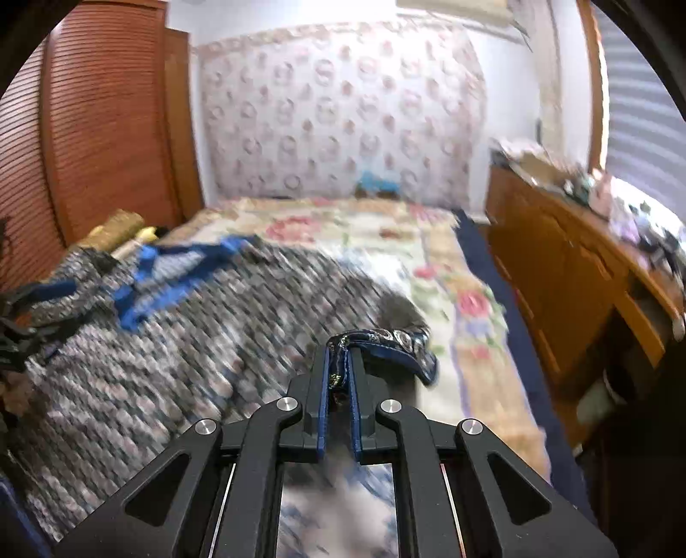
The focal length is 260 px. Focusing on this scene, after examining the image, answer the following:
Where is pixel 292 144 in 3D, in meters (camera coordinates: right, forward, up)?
(-0.333, 1.830, 1.087)

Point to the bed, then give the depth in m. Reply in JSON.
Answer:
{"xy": [451, 275], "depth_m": 0.808}

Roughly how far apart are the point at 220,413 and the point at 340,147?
1.998 metres

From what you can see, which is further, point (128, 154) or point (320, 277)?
point (128, 154)

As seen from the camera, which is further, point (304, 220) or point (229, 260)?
point (304, 220)

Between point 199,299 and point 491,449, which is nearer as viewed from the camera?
point 491,449

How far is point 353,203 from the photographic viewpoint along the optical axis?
1.355m

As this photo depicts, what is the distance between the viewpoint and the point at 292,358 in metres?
0.222

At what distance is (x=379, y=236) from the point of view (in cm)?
105.4

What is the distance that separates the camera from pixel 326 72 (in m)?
1.478

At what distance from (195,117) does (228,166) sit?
579mm

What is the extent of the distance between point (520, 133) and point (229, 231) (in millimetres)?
2155

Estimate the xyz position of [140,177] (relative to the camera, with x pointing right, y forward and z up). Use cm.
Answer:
(-93.9, 94.0, 51.7)

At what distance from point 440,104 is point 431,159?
1.457 ft

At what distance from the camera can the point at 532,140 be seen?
1417 mm

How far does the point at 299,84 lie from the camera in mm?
1549

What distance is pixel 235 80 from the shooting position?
5.034 feet

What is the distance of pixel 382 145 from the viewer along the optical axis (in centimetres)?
175.2
